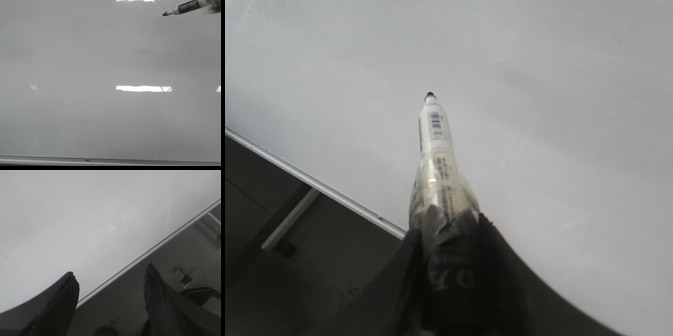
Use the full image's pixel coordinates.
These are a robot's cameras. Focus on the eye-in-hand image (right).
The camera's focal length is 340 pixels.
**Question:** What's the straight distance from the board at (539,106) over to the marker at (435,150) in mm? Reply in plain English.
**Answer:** They're about 164mm apart.

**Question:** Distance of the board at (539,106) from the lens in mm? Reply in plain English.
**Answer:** 307mm.

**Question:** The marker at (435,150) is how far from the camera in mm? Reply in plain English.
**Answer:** Its depth is about 175mm.

